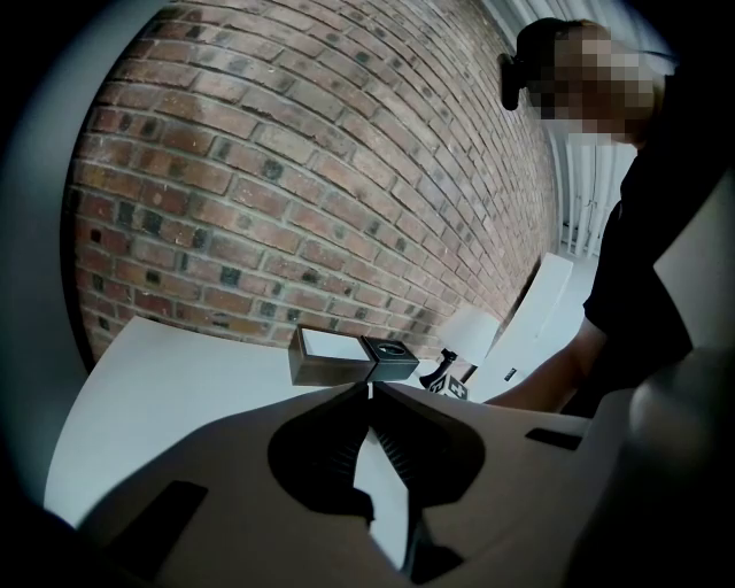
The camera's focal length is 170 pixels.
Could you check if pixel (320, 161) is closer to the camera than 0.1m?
no
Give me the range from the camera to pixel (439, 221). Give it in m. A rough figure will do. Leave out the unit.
0.51
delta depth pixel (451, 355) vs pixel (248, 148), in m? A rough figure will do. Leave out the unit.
0.38
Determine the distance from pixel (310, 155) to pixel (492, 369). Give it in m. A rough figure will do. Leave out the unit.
1.83
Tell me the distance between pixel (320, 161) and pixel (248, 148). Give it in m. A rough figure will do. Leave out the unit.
0.15
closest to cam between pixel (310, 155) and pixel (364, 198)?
pixel (310, 155)
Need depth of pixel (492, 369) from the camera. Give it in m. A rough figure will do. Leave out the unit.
1.27
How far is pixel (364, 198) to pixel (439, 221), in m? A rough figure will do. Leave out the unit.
0.27
